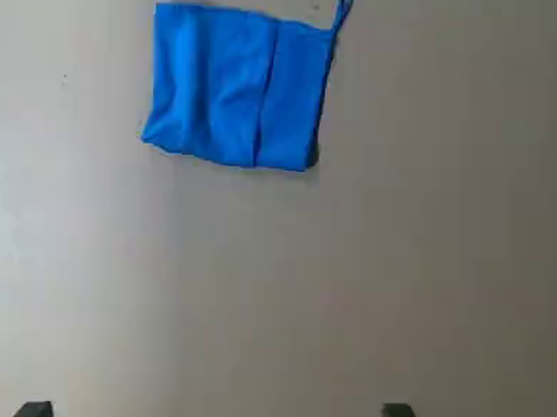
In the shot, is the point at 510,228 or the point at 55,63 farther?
the point at 510,228

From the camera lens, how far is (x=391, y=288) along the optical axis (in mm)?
595

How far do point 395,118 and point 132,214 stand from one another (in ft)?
0.947

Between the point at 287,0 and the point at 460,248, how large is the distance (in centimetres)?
30.9

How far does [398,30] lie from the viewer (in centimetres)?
55.1

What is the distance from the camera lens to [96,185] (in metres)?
0.572

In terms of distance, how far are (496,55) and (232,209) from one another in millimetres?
304

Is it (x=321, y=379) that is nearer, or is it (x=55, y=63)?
(x=55, y=63)

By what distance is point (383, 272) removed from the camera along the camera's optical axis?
23.32 inches

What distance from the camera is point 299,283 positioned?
0.593 metres

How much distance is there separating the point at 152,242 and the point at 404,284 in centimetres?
27.1

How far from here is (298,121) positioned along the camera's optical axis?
559 millimetres

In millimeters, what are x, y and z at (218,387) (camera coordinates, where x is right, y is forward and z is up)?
(-67, 611, -199)

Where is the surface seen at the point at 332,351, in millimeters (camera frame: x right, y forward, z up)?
(59, 606, -156)

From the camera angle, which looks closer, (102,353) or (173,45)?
(173,45)

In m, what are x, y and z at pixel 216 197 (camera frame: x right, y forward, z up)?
(-0.065, 0.576, 0.012)

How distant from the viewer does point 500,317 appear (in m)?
0.602

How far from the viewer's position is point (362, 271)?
0.592 m

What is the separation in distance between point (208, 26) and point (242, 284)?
0.871ft

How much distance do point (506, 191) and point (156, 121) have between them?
36.3 cm

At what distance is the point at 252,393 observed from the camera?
613mm
